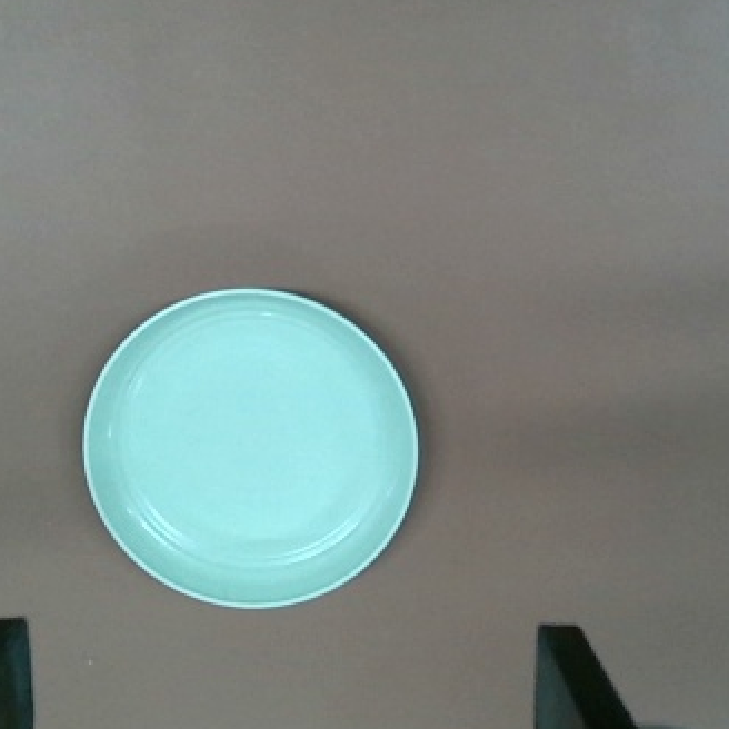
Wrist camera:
> The blue plate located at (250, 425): how far in front of the fingers, along the direction the hand points (metres)? Round it. Leave out the unit.
0.36
> right of the claw: the blue plate? True or false?
false
